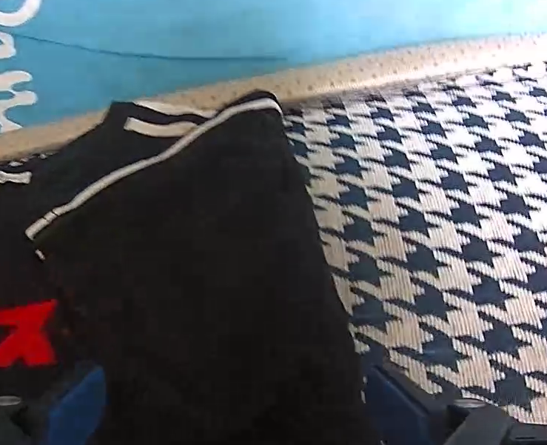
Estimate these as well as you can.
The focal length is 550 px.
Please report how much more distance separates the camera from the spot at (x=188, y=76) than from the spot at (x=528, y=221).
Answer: 12.0 cm
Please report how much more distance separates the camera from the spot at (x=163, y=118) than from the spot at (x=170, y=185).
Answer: 6.7 cm
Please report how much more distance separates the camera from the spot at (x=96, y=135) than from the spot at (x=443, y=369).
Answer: 12.9 cm
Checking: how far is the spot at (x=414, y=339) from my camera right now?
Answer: 20.3 cm
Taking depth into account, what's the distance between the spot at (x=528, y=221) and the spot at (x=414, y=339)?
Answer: 8.1 cm
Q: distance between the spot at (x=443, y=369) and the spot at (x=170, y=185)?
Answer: 14.6 cm
